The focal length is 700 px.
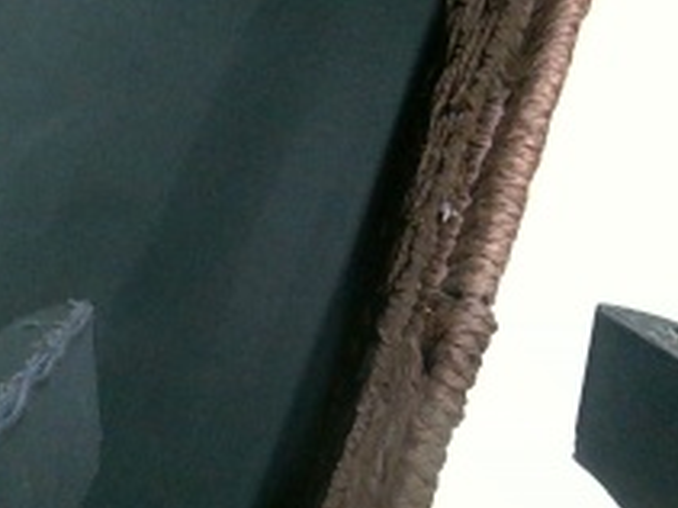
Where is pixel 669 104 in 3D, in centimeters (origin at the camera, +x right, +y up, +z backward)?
(13.1, 5.9, -29.4)

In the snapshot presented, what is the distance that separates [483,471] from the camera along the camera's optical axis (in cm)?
24.2

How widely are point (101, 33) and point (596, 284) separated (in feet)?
0.645

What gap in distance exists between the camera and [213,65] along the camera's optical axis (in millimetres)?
234

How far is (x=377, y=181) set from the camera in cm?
24.0

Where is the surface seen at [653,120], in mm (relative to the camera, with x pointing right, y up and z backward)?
(124, 52, -291)

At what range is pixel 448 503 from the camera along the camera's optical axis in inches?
9.35

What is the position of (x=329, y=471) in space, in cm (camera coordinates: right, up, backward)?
(-0.3, -7.0, -22.1)

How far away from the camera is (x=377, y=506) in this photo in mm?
132

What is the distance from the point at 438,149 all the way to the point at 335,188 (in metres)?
0.058

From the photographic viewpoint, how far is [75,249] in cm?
21.0

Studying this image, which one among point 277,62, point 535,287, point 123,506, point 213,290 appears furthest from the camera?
point 535,287

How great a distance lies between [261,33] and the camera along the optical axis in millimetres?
241

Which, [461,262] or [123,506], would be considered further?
[123,506]

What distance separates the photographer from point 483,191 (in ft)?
0.490

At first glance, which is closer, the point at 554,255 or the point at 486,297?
the point at 486,297

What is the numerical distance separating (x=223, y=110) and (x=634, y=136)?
6.47 inches

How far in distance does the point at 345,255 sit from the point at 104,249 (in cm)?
7.7

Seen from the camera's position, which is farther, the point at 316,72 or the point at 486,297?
the point at 316,72

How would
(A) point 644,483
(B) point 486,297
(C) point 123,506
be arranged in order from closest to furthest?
(A) point 644,483, (B) point 486,297, (C) point 123,506

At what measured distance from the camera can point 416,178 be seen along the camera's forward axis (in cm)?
27.0

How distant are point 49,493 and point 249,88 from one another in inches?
7.09

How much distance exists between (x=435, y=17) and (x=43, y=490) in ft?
0.782
